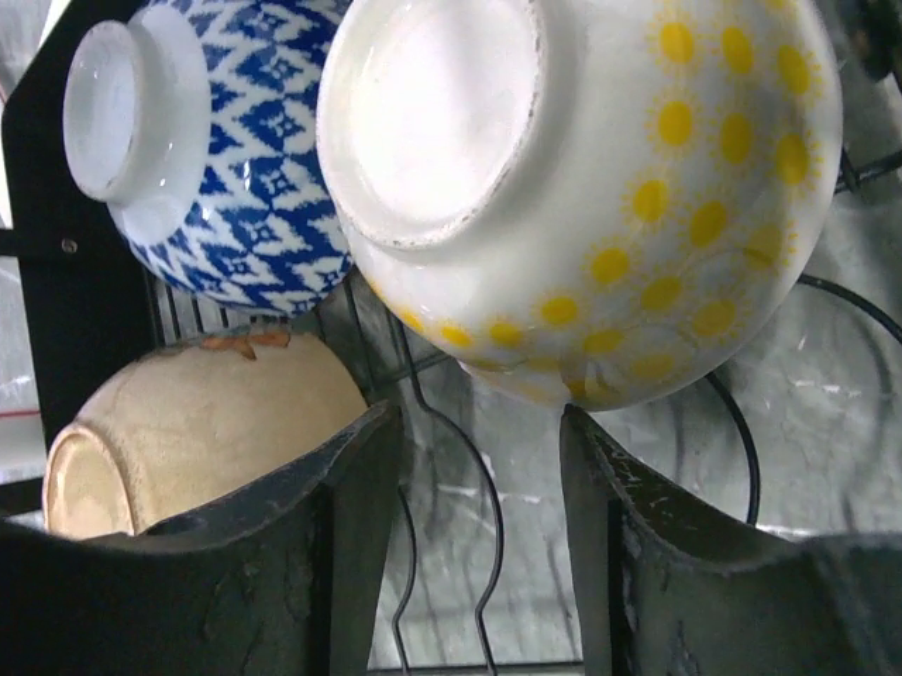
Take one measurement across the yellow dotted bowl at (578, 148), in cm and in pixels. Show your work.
Physical size ≈ 9.4 cm
Edges: (337, 204), (828, 204)
Apparent size = 828 - 337 = 491 px
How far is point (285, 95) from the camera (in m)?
0.16
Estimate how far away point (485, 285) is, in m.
0.11
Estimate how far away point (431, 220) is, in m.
0.11
